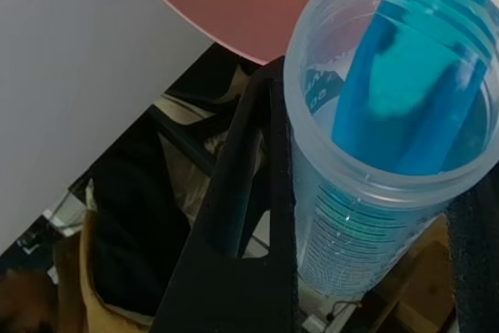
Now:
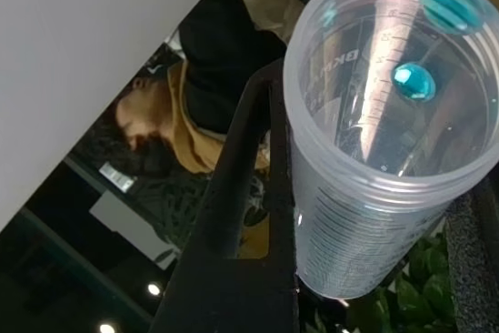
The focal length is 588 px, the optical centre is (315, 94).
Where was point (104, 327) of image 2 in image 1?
out of view
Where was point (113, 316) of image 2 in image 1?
out of view
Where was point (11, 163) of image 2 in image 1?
out of view
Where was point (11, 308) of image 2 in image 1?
out of view
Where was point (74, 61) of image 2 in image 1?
out of view
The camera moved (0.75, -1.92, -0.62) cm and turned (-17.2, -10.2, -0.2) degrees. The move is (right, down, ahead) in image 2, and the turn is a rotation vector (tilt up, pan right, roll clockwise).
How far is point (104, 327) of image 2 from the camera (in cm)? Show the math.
In image 1: out of view, so can't triangulate
Depth by eye ≈ 369.8 cm
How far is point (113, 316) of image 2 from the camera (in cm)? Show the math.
In image 1: out of view, so can't triangulate
Depth by eye ≈ 372.1 cm
